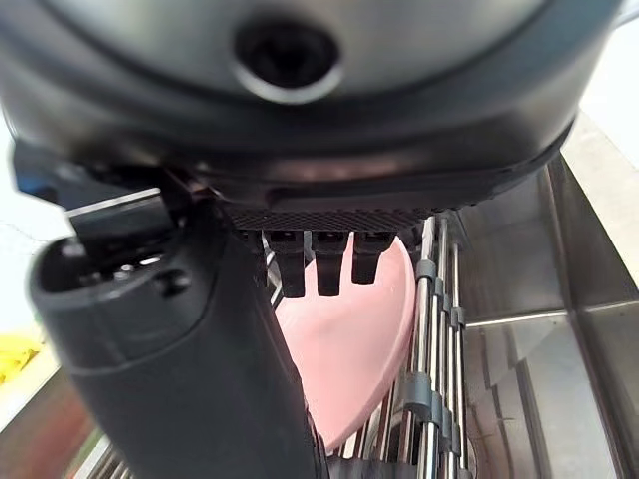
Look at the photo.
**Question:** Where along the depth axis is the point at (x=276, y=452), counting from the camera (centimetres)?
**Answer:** about 7.2 cm

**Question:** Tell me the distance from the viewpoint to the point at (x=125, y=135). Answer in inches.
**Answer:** about 1.9 in

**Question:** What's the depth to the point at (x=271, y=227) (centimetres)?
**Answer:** about 9.3 cm

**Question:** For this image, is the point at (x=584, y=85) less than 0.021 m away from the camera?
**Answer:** nope

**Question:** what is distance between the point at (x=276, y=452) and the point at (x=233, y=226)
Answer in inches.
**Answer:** about 2.2 in

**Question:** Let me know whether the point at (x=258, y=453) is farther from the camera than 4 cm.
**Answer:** yep

